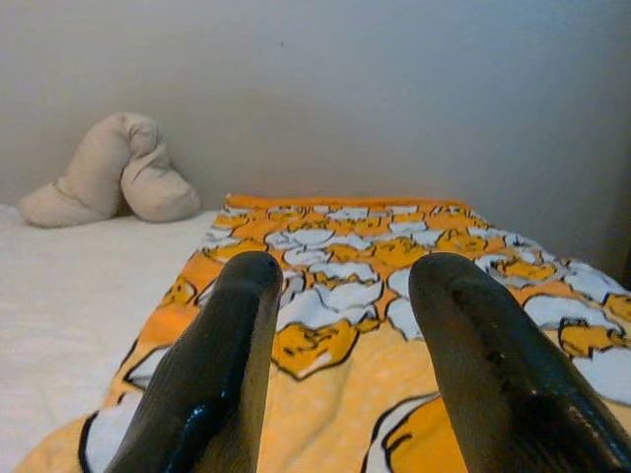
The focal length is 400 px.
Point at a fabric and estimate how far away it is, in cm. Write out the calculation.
Position in the image: (123, 147)
Edge pixels: (105, 119), (110, 217)
Size in the image = √((110 − 105)² + (217 − 119)²) = 98 px
True size ≈ 26.6 cm
Depth = focal length × true size ÷ size in the image = 400 × 26.6 ÷ 98 = 108.6 cm
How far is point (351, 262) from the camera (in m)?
0.793
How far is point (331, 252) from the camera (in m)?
0.846
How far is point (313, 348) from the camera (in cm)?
49.6
